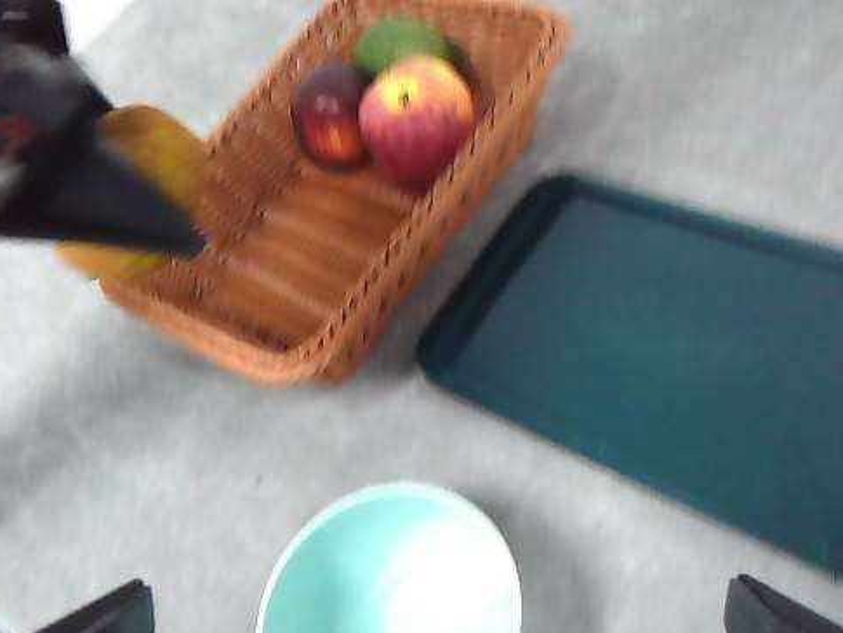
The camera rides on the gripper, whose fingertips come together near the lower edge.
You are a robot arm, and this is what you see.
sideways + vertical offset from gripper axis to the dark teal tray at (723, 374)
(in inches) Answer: 5.6 inches right, 2.1 inches down
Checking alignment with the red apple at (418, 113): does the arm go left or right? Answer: left
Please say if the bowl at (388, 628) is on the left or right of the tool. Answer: left
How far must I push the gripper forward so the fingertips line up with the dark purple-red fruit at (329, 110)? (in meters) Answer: about 0.427 meters
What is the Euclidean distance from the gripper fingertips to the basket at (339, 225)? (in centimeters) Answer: about 43.2 centimeters
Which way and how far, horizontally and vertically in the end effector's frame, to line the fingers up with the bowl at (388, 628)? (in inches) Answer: 1.0 inches left, 6.6 inches down
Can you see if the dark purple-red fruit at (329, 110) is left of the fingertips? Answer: yep
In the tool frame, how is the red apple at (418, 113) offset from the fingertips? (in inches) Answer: 0.5 inches left, 2.8 inches up, 14.9 inches forward
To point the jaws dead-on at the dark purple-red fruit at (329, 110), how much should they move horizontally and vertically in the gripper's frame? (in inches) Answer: 2.7 inches left, 2.8 inches up
